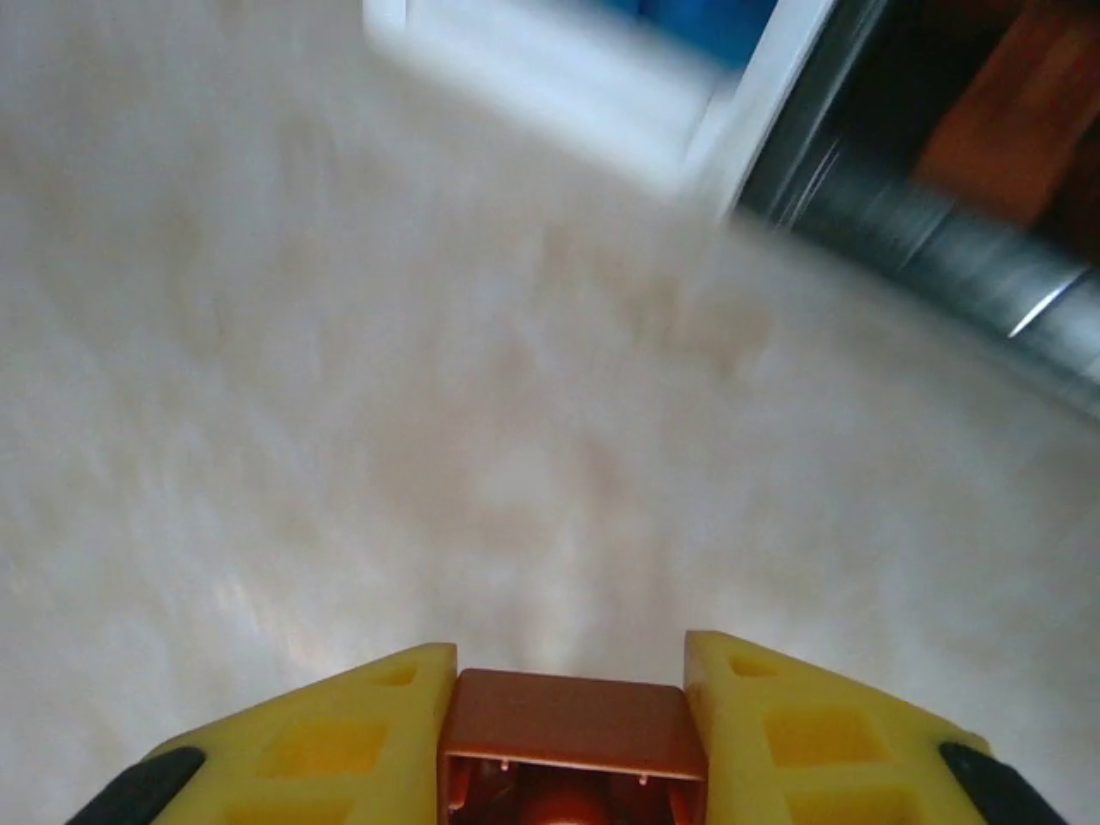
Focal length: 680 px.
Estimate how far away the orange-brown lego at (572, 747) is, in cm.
6.5
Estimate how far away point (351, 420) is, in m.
0.212
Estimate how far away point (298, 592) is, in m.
0.207
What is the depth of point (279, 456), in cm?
21.3
